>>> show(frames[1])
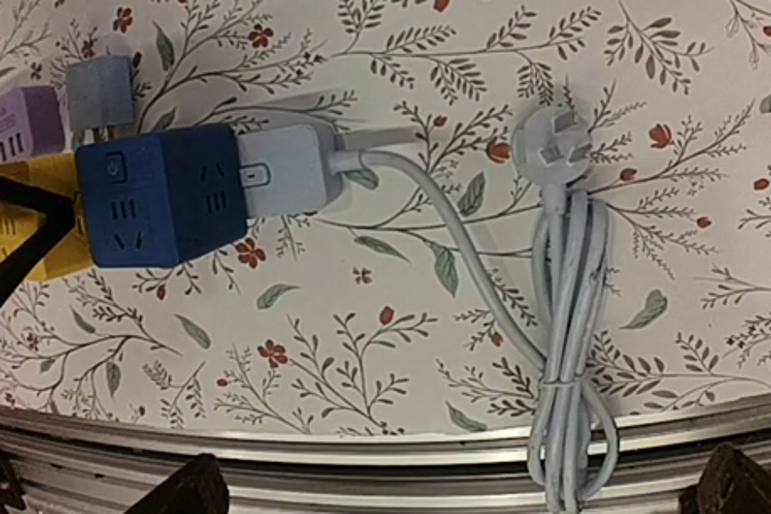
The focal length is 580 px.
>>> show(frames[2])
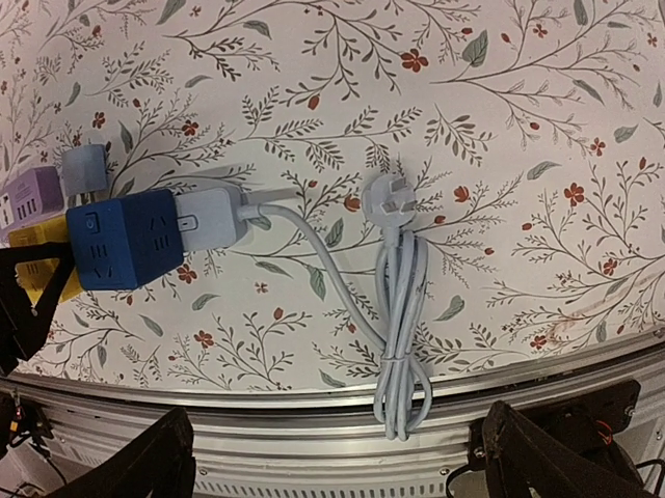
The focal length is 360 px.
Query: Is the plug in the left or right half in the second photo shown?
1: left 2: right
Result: 1
